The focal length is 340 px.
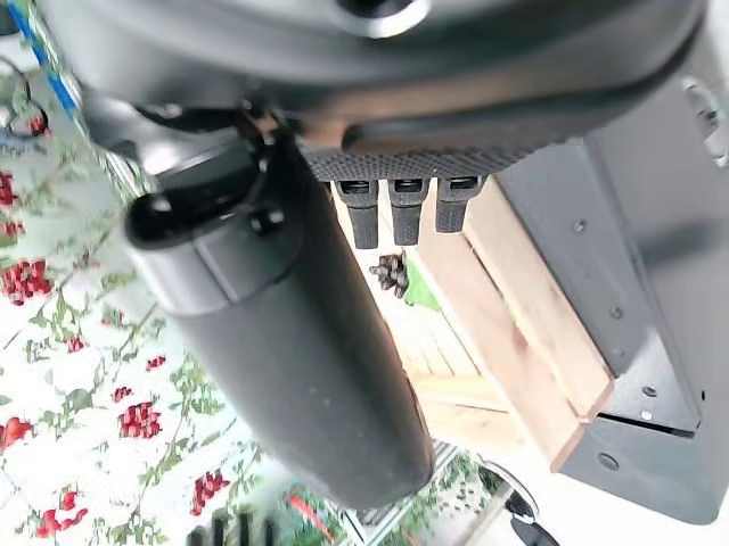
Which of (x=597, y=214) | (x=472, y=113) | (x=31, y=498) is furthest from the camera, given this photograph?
(x=31, y=498)

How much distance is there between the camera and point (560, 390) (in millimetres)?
332

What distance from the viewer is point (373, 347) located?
7.4 centimetres

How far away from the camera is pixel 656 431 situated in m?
0.347

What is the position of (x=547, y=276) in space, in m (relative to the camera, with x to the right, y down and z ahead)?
(0.188, -0.006, 0.345)

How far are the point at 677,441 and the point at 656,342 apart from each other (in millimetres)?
115

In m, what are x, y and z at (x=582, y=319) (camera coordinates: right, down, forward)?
(0.226, 0.037, 0.348)

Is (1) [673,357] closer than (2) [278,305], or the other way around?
(2) [278,305]

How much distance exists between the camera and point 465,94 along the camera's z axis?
4.8cm

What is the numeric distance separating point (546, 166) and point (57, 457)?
1176mm

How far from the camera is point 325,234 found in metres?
0.061

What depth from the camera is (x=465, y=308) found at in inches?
12.38

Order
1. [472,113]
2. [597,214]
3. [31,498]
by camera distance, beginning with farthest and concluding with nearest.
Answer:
[31,498]
[597,214]
[472,113]

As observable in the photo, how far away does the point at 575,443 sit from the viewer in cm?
32.7

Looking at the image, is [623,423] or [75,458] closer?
[623,423]

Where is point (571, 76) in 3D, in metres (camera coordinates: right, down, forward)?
(0.028, -0.027, 0.045)

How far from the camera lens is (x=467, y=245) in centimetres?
32.9

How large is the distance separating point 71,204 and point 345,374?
118.2 centimetres

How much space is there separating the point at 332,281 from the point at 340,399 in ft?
0.084

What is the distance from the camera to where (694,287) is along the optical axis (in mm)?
354

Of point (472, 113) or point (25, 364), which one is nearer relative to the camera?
point (472, 113)

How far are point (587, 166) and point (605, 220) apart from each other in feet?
0.164

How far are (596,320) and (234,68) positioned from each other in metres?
0.390
